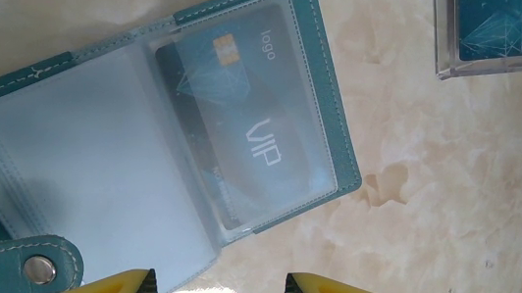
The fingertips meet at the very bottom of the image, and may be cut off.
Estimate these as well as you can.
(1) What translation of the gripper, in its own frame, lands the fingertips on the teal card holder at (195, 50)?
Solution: 0.4 in to the left, 1.6 in up and 3.2 in forward
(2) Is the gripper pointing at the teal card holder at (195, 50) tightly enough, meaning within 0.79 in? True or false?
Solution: False
